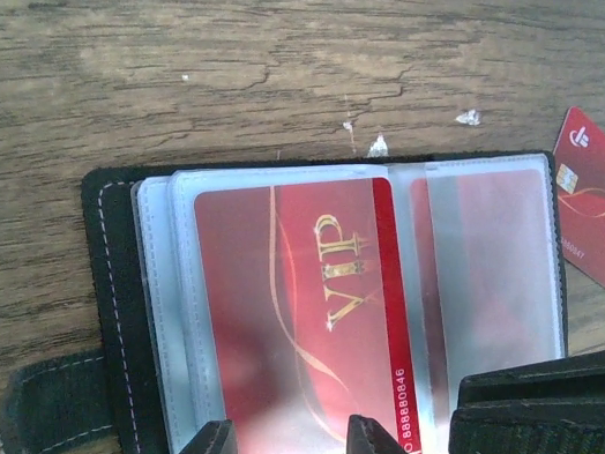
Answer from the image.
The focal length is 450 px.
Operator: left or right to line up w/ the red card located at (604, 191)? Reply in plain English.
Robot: Right, judging by the image.
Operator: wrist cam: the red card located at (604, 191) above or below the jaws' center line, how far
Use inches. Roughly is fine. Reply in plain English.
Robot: Offset is 1 in up.
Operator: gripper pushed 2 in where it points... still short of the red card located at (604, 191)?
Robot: yes
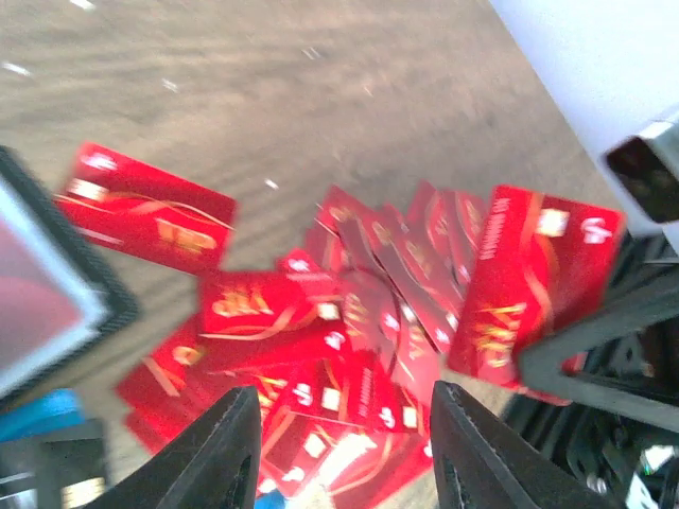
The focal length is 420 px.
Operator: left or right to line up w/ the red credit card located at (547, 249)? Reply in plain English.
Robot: Right, judging by the image.
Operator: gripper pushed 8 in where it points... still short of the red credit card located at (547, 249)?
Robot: no
